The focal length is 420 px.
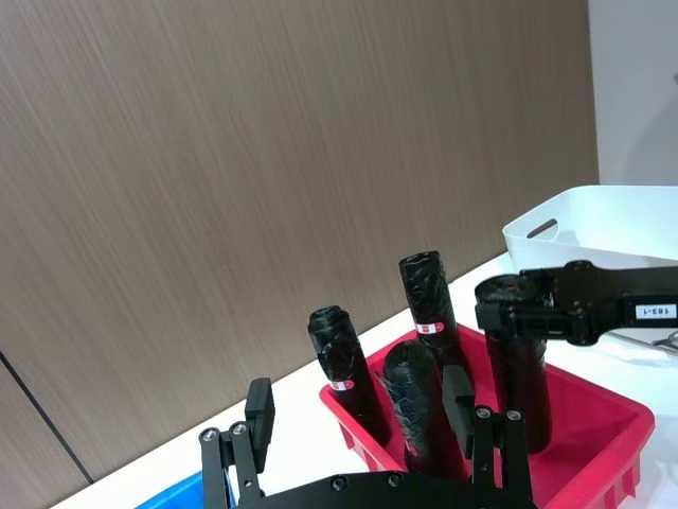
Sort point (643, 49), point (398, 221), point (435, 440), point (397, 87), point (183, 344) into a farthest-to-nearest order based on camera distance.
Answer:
point (643, 49) → point (398, 221) → point (397, 87) → point (183, 344) → point (435, 440)

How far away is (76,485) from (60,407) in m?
0.105

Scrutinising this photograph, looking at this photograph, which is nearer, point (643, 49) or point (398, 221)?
point (398, 221)

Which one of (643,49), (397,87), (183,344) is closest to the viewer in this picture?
(183,344)

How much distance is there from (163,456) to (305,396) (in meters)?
0.193

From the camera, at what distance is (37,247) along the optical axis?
450 millimetres

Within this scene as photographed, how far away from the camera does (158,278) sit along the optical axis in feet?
1.675

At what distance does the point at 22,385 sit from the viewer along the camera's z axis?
1.532ft

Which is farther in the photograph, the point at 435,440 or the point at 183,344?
the point at 183,344

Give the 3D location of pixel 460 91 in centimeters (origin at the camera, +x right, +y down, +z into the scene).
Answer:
(18.9, -24.9, 65.9)

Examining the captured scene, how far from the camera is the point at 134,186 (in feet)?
1.583

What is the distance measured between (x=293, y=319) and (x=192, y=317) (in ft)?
0.461

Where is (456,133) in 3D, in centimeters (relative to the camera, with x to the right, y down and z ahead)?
(18.5, -18.6, 66.9)

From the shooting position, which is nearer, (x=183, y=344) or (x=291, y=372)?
(x=183, y=344)

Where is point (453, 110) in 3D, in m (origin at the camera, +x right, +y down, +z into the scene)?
(0.179, -0.219, 0.660)

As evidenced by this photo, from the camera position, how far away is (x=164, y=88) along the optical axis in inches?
18.86

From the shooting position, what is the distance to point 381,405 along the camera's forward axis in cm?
44.7

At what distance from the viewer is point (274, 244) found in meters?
0.570

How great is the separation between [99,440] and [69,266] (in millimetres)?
220

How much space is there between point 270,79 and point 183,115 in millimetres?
118

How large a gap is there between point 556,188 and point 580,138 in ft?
0.355

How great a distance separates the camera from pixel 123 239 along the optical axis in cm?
48.6

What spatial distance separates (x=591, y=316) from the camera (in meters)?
0.257
